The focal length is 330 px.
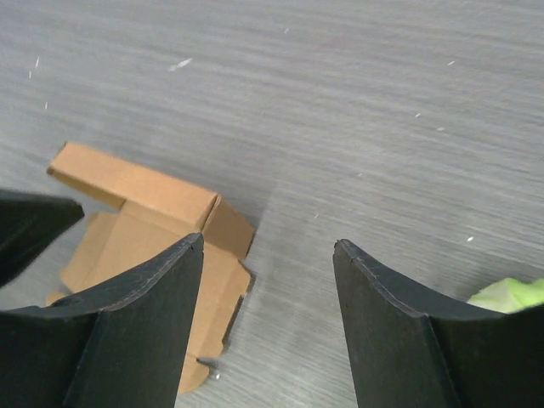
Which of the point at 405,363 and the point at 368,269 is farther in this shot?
the point at 368,269

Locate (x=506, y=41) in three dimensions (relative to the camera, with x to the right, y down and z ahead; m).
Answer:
(0.196, -0.137, 0.278)

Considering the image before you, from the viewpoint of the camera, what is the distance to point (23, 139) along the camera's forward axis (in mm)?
353

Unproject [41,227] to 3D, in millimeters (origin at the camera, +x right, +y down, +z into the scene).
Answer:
(-165, 17, 235)

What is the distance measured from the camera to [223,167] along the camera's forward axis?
0.970 feet

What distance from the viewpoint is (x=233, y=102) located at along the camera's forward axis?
314 millimetres

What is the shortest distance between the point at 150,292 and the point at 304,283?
17.8cm

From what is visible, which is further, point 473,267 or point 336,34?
point 336,34

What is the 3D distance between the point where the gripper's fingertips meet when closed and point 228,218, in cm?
7.2

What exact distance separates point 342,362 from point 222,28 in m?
0.330

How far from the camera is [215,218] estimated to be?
200 mm

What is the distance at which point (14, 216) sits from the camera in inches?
8.45

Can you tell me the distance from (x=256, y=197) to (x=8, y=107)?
1.035ft

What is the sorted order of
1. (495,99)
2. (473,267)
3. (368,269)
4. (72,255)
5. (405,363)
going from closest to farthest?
(405,363) → (368,269) → (473,267) → (495,99) → (72,255)

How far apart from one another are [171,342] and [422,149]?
23.7 cm

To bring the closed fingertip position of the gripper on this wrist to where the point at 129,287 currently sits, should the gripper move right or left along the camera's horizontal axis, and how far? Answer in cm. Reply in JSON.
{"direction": "left", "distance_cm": 3.5}

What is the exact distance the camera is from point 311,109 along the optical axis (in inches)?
11.63

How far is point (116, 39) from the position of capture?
36.9 cm

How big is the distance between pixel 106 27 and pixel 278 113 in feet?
0.795

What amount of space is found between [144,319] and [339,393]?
19.2cm

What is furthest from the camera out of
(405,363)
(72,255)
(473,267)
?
(72,255)

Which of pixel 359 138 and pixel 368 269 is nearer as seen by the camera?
pixel 368 269

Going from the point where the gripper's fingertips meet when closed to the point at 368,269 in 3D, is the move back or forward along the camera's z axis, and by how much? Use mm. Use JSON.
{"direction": "back", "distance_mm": 45}

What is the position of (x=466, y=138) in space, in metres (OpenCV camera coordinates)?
(0.152, -0.051, 0.261)

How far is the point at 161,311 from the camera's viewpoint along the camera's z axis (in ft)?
0.321

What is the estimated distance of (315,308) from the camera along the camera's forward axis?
0.247 meters

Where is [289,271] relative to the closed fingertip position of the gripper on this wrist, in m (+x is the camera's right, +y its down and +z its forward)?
(0.015, 0.035, 0.109)
